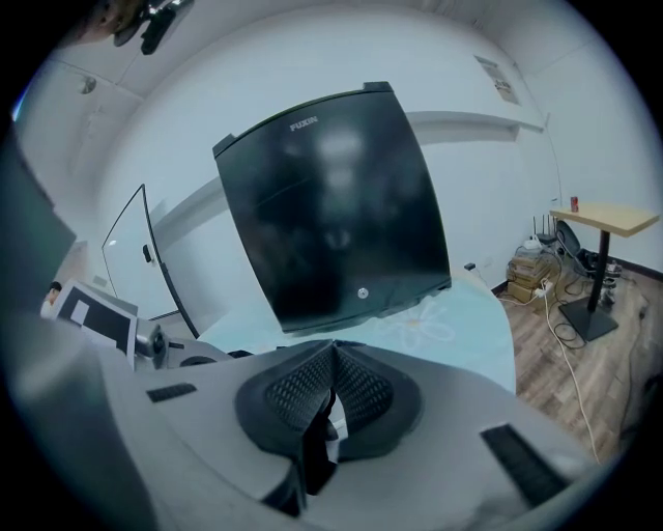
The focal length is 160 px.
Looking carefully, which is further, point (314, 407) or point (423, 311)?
point (423, 311)

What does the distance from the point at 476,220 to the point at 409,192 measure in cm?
112.4

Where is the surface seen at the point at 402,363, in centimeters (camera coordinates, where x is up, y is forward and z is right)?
(-4.8, 6.3, 3.3)

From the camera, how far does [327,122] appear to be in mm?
227

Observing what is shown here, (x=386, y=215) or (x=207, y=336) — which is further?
(x=207, y=336)

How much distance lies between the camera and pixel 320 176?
25.3 cm

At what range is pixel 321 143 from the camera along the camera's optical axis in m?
0.237

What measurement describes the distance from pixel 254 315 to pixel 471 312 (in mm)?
669

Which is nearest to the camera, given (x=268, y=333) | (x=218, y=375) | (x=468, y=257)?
(x=218, y=375)

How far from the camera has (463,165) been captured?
2.621 feet

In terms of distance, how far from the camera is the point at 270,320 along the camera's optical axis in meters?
0.481

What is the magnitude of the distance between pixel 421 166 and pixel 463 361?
0.331 m

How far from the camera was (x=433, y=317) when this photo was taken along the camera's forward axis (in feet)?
0.847

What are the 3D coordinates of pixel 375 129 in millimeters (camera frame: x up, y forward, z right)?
(244, 228, 78)

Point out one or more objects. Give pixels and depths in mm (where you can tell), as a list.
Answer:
- small side table (606, 221)
- black mini fridge (332, 207): 266 mm

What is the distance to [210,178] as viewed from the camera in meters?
0.706

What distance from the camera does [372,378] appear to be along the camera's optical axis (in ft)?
0.199

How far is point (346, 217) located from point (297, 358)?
9.47 inches
